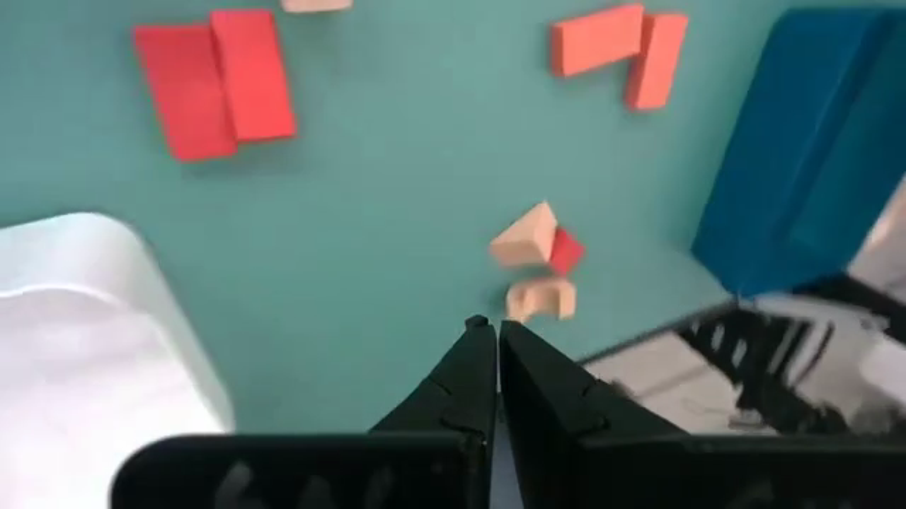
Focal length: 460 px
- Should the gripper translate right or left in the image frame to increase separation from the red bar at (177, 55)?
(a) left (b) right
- b
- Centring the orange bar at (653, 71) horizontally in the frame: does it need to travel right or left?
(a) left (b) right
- a
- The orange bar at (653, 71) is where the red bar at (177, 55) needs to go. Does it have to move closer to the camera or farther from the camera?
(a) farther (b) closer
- a
